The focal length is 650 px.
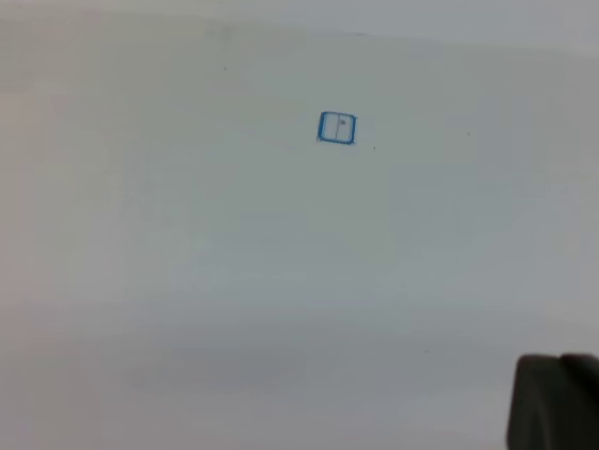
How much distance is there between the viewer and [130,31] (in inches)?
20.76

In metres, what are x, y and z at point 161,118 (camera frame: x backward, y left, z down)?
(-0.449, 0.095, -0.073)

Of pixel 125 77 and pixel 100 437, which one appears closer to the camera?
pixel 100 437

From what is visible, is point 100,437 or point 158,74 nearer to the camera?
point 100,437

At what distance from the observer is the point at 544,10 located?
574 mm

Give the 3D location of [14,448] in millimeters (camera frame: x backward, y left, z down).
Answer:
(-270, 118, 93)

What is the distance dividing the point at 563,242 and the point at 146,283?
264 millimetres

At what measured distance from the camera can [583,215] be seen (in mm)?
445

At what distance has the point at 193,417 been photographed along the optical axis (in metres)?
0.292

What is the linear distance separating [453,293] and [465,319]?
0.72 inches

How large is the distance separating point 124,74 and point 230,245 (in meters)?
0.187

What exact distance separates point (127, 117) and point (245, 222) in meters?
0.124

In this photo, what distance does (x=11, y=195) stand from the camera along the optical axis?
0.373m

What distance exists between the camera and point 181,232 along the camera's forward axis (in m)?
0.374

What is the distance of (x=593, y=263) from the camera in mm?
412

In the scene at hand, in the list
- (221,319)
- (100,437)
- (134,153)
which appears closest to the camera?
(100,437)

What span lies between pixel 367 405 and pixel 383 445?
0.021 meters

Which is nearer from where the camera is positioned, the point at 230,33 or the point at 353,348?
the point at 353,348

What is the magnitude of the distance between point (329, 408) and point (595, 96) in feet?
1.294

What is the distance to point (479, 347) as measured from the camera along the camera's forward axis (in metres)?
0.350

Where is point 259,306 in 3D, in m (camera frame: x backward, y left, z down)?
(-0.345, 0.021, 0.044)

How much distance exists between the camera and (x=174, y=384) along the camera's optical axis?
0.995 ft

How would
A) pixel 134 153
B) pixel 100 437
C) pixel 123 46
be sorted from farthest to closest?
1. pixel 123 46
2. pixel 134 153
3. pixel 100 437
